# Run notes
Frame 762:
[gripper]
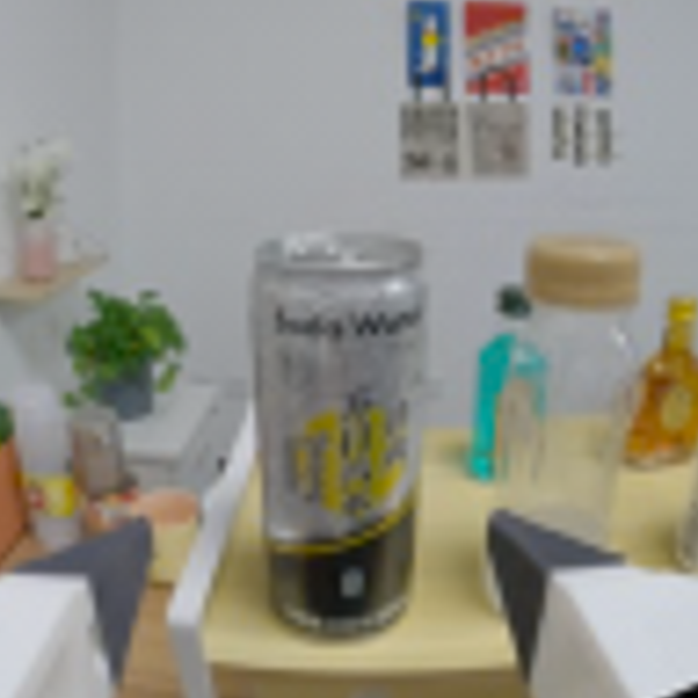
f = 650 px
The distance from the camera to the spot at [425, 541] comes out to 286 millimeters.
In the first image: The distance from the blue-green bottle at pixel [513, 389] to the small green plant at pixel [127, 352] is 1288 millimeters.
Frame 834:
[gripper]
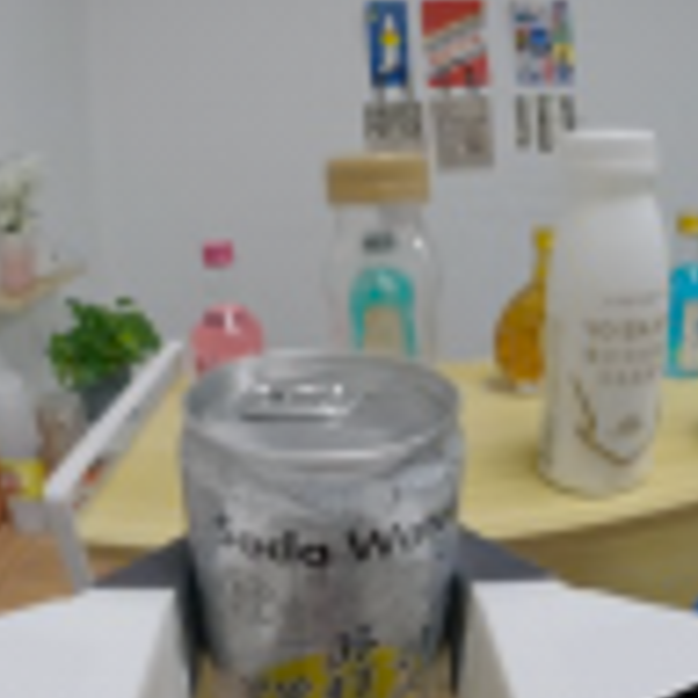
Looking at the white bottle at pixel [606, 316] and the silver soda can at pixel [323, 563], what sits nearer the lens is the silver soda can.
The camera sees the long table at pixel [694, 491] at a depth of 241 millimeters.
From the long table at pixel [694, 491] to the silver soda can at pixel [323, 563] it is 211 millimeters.
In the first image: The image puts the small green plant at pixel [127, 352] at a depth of 1374 millimeters.
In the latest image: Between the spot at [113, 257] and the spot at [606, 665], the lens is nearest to the spot at [606, 665].
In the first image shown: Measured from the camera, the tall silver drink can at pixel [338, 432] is 187 millimeters away.
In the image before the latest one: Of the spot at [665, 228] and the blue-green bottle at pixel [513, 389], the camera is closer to the blue-green bottle at pixel [513, 389].
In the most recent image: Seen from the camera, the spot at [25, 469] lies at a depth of 720 millimeters.
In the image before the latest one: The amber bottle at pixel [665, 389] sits 313 millimeters from the camera.
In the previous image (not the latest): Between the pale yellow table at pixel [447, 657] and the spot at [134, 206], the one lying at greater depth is the spot at [134, 206].
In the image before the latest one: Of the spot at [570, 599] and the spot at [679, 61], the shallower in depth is the spot at [570, 599].
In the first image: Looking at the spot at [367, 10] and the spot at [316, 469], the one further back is the spot at [367, 10].
